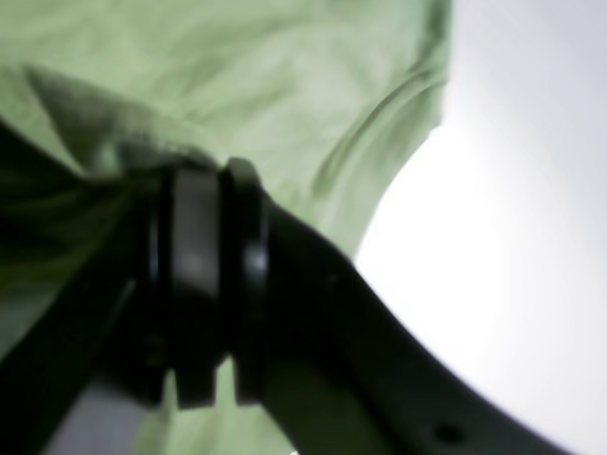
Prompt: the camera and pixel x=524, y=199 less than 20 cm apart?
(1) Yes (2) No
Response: 2

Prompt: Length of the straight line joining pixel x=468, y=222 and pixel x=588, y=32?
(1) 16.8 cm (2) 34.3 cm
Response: 1

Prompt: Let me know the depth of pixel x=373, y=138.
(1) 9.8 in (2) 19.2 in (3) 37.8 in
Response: 1

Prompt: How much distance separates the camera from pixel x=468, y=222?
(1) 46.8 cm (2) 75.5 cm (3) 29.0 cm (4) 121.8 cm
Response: 3

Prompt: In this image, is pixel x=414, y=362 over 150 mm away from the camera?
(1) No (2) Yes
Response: 1

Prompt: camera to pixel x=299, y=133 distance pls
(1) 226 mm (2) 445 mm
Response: 1

